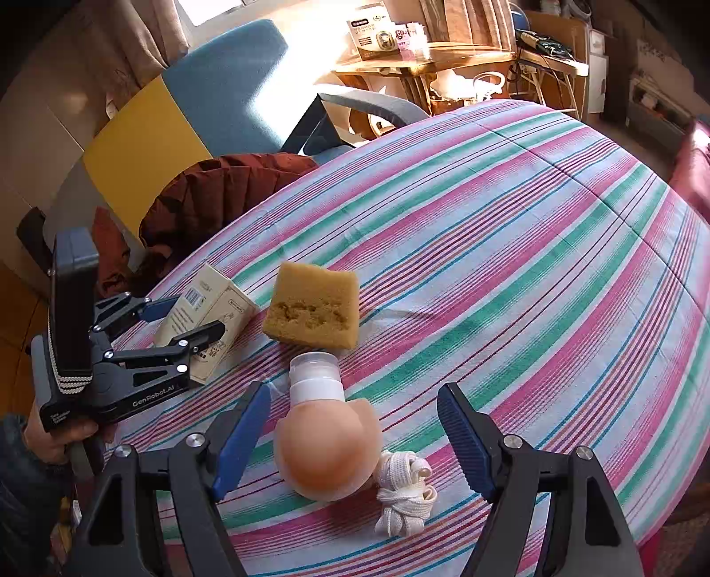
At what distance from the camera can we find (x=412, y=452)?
140 mm

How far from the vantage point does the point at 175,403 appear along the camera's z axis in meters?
0.23

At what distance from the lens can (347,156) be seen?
1.118 ft

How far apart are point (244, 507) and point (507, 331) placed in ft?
0.79

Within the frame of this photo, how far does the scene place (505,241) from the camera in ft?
0.67

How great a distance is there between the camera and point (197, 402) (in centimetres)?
22.2

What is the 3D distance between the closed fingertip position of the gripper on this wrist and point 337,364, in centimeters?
5.3

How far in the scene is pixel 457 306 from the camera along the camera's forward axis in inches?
7.60

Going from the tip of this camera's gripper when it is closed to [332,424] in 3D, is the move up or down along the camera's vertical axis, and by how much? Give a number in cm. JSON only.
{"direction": "down", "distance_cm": 2.8}

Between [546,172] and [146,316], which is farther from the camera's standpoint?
[546,172]

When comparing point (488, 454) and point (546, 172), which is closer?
point (488, 454)

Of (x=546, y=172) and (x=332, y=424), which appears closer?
(x=332, y=424)

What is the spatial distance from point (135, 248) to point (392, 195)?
34.93 inches

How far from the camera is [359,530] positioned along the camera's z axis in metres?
0.14

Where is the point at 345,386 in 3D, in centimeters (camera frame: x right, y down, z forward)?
(-0.5, 5.4, 19.0)

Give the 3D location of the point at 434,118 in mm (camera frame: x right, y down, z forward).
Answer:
(130, -307, 343)

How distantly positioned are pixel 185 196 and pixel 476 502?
590 millimetres

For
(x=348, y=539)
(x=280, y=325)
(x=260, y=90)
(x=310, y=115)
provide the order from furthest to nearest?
(x=310, y=115)
(x=260, y=90)
(x=280, y=325)
(x=348, y=539)

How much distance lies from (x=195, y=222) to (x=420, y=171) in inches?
16.40

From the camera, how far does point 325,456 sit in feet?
0.45

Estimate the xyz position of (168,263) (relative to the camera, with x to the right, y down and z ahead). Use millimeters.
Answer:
(-403, -103, 495)

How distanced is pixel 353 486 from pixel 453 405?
0.08 m

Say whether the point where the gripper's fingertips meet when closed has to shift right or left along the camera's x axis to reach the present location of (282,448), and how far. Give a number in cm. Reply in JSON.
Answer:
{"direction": "left", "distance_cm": 4.6}

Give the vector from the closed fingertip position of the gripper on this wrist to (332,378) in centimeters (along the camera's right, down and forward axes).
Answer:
(-1.4, 0.6, 4.1)

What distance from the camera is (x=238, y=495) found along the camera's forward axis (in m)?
0.17

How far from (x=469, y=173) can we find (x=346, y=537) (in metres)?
0.35

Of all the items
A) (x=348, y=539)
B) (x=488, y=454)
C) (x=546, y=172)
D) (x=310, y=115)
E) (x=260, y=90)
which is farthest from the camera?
(x=310, y=115)
